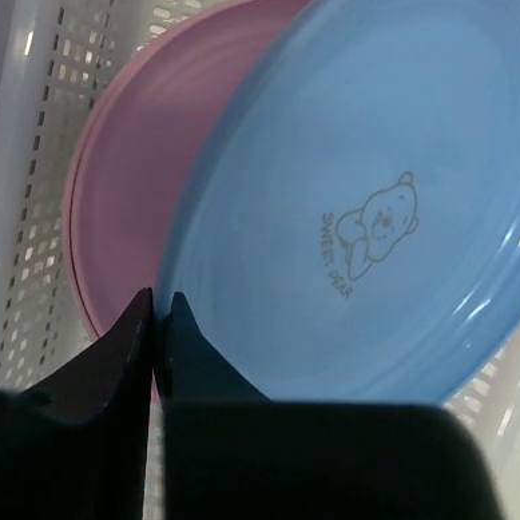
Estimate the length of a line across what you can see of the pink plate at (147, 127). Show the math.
True span ≈ 13.1 cm
Edges: (73, 285), (232, 1)
Span in pixels = √((232 - 73)² + (285 - 1)²) = 325 px
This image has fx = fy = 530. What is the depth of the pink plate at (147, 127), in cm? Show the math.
Depth = focal length · true span / span in pixels = 530 · 13.1 / 325 = 21.4 cm
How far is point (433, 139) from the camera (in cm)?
17.5
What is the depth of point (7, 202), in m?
0.206
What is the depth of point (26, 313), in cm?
25.8
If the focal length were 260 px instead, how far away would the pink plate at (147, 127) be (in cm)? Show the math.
Depth = focal length · true span / span in pixels = 260 · 13.1 / 325 = 10.5 cm
